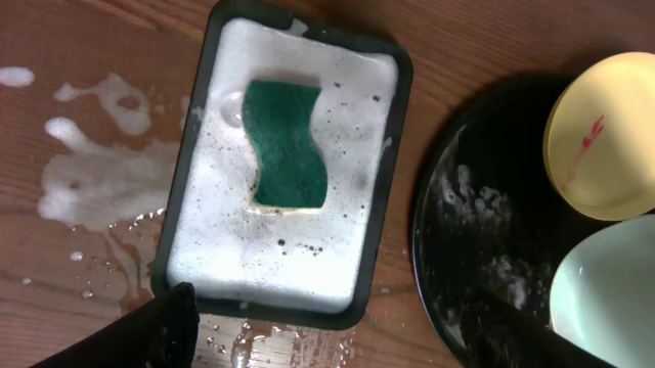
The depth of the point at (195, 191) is 29.6 centimeters.
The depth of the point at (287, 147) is 30.7 centimeters.
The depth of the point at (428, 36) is 35.7 centimeters.
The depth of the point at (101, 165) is 29.4 centimeters.
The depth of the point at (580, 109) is 36.4 centimeters.
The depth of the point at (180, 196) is 29.0 centimeters.
